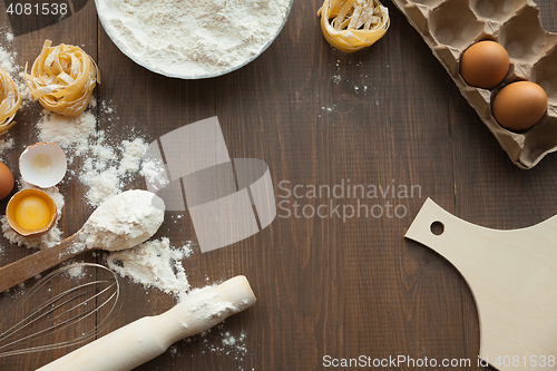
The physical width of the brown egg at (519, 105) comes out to 4.8cm.
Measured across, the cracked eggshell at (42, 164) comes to 4.1cm.
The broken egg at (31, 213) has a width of 4.4cm.
